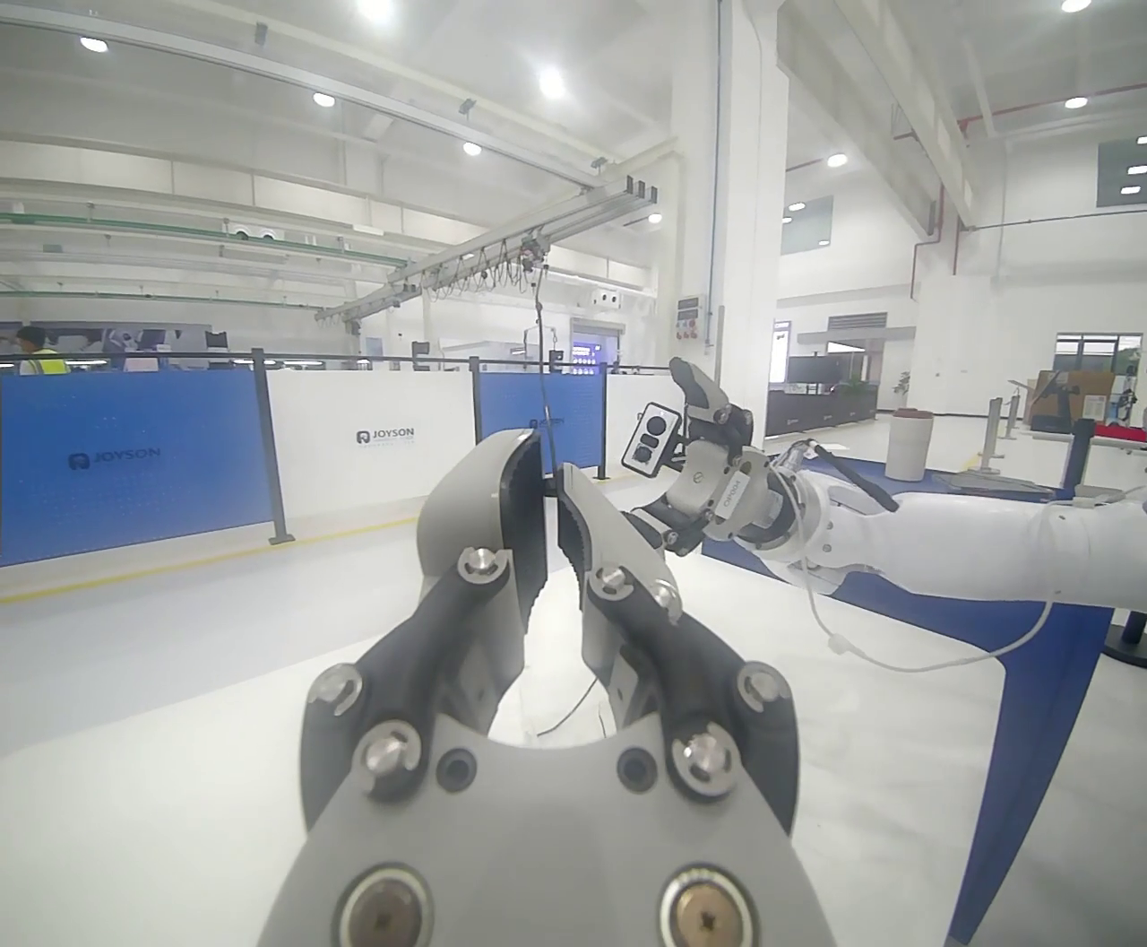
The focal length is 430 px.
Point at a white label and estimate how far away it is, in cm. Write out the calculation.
Position in the image: (735, 491)
Opposite edges: (720, 518), (744, 473)
Size in the image = sqrt((744 - 720)^2 + (518 - 473)^2) = 51 px
Real size ≈ 3.6 cm
Depth = focal length * real size / size in the image = 430 * 3.6 / 51 = 30.4 cm
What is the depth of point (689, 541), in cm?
31.0
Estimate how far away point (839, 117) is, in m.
4.649
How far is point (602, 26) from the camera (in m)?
3.861
